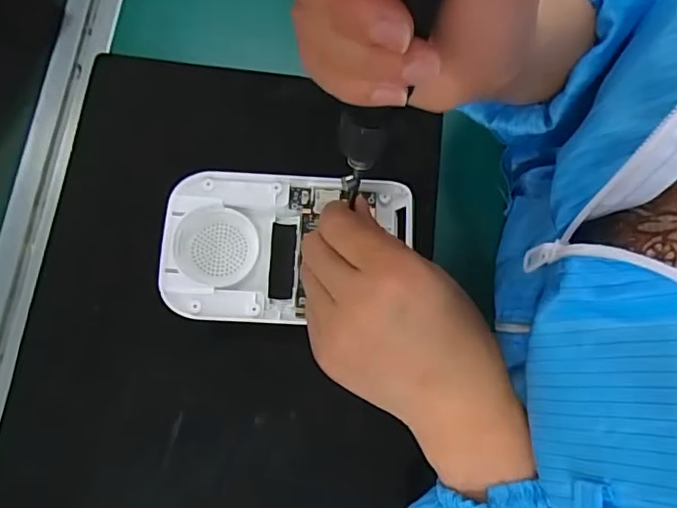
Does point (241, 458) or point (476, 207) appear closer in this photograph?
point (241, 458)

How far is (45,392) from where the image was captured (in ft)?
1.102

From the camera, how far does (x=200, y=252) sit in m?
0.357

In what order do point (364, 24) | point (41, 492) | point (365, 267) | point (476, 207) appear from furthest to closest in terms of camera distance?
point (476, 207), point (41, 492), point (365, 267), point (364, 24)

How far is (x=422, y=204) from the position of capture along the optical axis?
14.25 inches

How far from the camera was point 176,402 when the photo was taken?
0.340 metres

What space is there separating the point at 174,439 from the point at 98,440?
45 millimetres

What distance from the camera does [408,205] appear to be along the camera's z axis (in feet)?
1.164

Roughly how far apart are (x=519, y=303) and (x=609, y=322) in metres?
0.117

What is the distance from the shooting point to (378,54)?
0.588 ft

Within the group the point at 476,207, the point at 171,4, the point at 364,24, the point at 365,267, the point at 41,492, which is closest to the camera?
the point at 364,24

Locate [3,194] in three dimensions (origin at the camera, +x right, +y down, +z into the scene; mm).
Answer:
(-286, -51, 467)

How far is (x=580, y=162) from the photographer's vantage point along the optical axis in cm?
24.4

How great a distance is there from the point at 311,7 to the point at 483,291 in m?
0.270

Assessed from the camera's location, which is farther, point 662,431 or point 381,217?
point 381,217

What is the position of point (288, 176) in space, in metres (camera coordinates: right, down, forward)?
(-0.033, -0.050, 0.356)

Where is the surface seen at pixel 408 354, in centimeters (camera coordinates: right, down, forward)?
(3.1, 4.4, 24.3)

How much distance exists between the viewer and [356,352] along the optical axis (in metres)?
0.248

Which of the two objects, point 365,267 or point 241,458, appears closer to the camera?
point 365,267

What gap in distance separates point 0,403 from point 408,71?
1.039 feet

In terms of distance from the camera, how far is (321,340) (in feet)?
0.838

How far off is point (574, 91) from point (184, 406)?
0.284 metres
